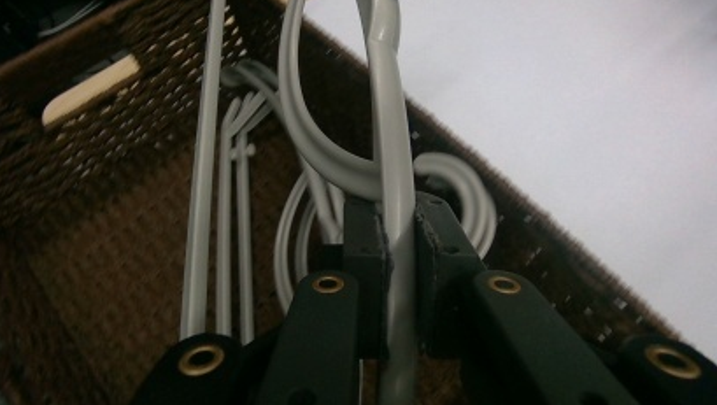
Work out which of the surface at (623,272) and the surface at (686,123) is closer to the camera.
The surface at (623,272)
Please report the distance between the lens and the surface at (23,190).
~29.7 centimetres
Which sits in front relative to the camera, the surface at (709,16) or the surface at (232,372)?
The surface at (232,372)
